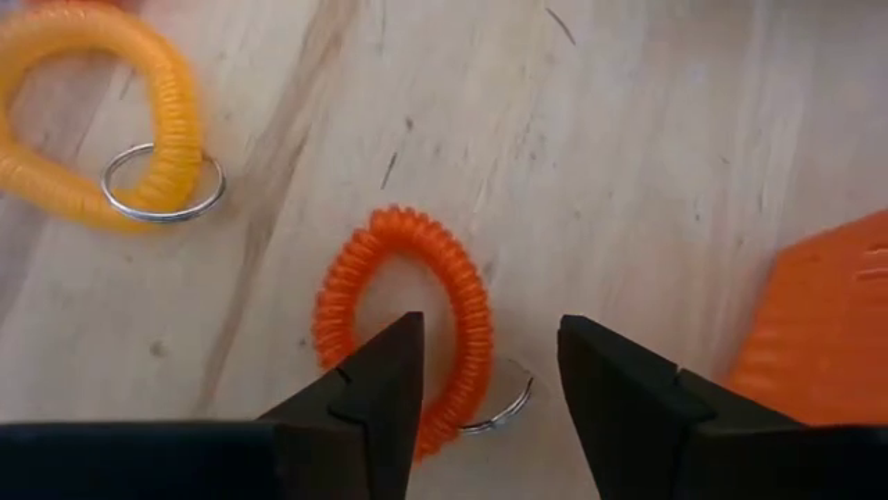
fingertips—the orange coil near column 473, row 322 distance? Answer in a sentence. The orange coil near column 473, row 322 is 0.2 inches away.
